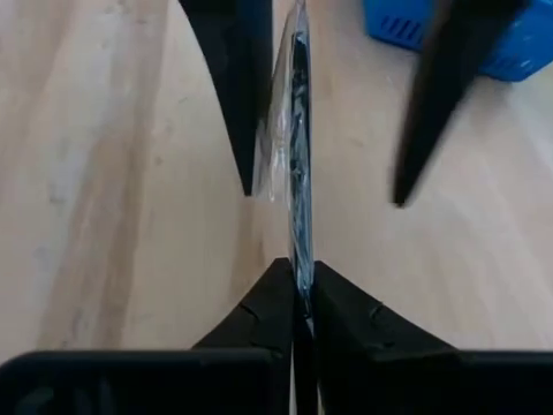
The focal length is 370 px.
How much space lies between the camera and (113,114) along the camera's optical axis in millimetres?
157

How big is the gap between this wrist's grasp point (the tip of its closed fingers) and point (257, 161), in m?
0.03

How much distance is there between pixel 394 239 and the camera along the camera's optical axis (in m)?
0.17

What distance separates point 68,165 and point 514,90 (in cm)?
29.8

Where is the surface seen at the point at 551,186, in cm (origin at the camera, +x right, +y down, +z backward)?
(16.0, -1.2, -22.7)

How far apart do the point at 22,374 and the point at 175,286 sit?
0.09 metres

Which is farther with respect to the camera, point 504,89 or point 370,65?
point 504,89

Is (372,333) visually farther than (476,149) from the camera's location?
No

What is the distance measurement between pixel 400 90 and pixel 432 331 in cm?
14.9

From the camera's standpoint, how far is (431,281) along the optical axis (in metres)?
0.16

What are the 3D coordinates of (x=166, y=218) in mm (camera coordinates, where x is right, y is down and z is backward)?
(-41, 4, -138)

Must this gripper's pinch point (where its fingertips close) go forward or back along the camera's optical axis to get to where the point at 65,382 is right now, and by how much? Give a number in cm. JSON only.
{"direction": "back", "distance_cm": 7.4}

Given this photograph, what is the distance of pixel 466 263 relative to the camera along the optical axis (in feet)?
0.56

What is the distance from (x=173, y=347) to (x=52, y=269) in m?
0.05

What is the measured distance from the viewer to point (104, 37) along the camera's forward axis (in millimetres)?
182

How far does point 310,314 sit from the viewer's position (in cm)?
9.1

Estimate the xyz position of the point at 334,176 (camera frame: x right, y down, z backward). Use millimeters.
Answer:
(27, -14, -177)

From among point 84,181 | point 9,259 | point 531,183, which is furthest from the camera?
point 531,183

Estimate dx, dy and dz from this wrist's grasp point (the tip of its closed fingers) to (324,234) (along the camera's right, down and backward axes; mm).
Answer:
(15, -8, -47)

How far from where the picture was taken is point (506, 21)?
0.275 ft

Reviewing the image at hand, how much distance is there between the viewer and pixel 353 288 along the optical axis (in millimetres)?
85

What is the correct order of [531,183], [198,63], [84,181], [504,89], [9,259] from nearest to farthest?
[9,259]
[84,181]
[198,63]
[531,183]
[504,89]

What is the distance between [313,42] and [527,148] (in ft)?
0.49

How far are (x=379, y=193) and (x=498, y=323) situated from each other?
0.239 feet

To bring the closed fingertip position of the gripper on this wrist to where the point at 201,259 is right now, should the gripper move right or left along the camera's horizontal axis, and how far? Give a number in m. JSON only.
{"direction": "left", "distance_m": 0.032}

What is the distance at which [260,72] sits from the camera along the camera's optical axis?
4.29 inches

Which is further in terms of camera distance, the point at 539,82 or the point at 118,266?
the point at 539,82
